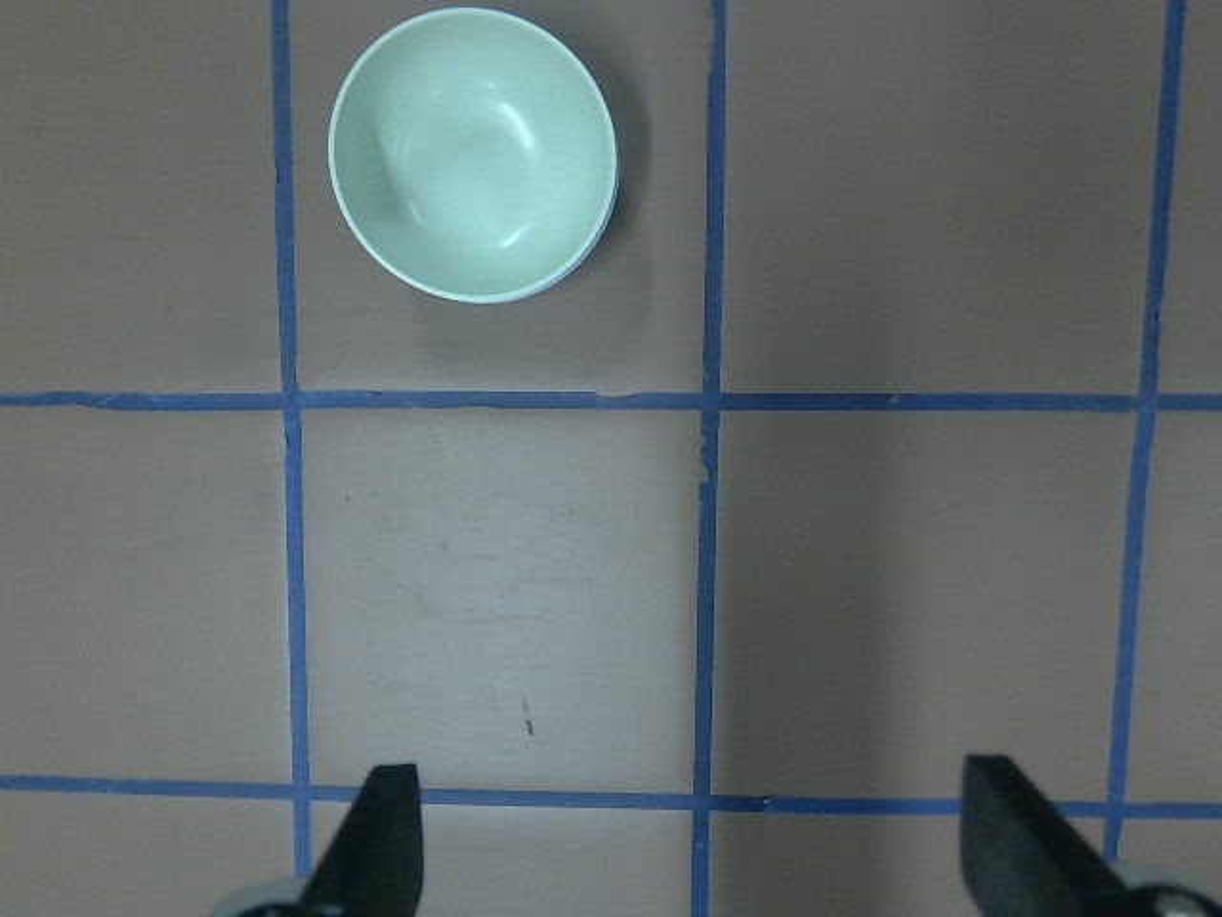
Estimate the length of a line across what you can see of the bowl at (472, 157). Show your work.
Real span ~ 14.1 cm
Edge pixels: (329, 155), (615, 155)
Apparent span = 615 - 329 = 286 px
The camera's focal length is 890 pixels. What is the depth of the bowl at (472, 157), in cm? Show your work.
Depth = focal length * real span / apparent span = 890 * 14.1 / 286 = 43.9 cm
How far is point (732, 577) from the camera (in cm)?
51.3
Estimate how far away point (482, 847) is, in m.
0.536
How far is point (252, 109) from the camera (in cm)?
49.7
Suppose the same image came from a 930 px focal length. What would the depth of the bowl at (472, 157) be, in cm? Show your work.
Depth = focal length * real span / apparent span = 930 * 14.1 / 286 = 45.8 cm
